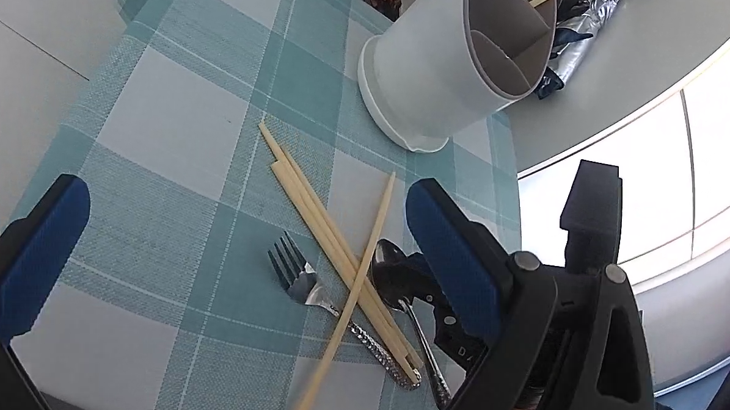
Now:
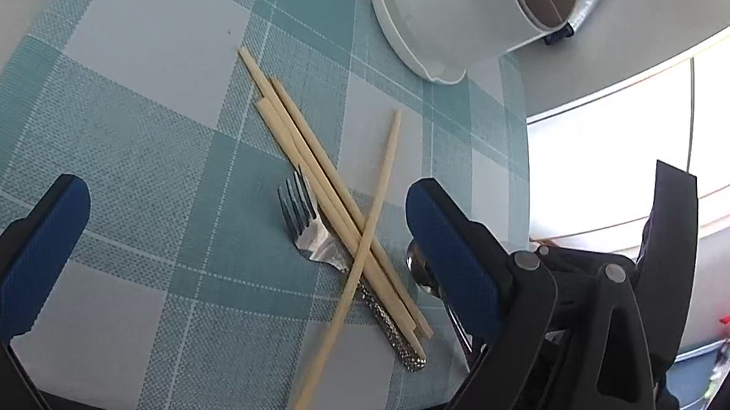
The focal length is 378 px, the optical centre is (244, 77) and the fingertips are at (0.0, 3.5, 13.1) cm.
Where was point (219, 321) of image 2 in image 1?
[220, 353]
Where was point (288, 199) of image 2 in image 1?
[278, 258]
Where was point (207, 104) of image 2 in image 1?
[212, 181]
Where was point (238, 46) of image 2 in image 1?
[238, 133]
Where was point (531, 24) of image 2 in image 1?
[498, 96]
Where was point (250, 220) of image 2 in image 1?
[247, 274]
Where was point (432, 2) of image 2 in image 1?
[408, 84]
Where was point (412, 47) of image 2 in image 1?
[393, 123]
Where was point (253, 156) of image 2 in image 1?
[250, 223]
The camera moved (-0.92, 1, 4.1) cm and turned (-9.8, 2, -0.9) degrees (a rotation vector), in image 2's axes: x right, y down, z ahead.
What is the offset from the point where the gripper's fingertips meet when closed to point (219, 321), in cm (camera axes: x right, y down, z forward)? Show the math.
In image 1: (220, 353)
Lens distortion: too large to triangulate
Depth: about 13.3 cm
Right of the camera: about -1.1 cm
Down from the camera: about 10.2 cm
Offset = (right, down, depth) - fingertips = (-1.1, 10.2, 13.3) - (0.0, 3.5, 13.1) = (-1.1, 6.7, 0.2) cm
Would the fingertips close on that exact spot? no
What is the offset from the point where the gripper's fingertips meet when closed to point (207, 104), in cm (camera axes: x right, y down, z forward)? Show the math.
In image 1: (212, 181)
Lens distortion: too large to triangulate
Depth: about 16.8 cm
Right of the camera = (x - centre x) * depth / focal length = (207 - 244) * 16.8 / 378 = -1.6 cm
Down from the camera = (y - centre y) * depth / focal length = (104 - 77) * 16.8 / 378 = 1.2 cm
Offset = (right, down, depth) - fingertips = (-1.6, 1.2, 16.8) - (0.0, 3.5, 13.1) = (-1.6, -2.3, 3.7) cm
Would the fingertips close on that exact spot? no
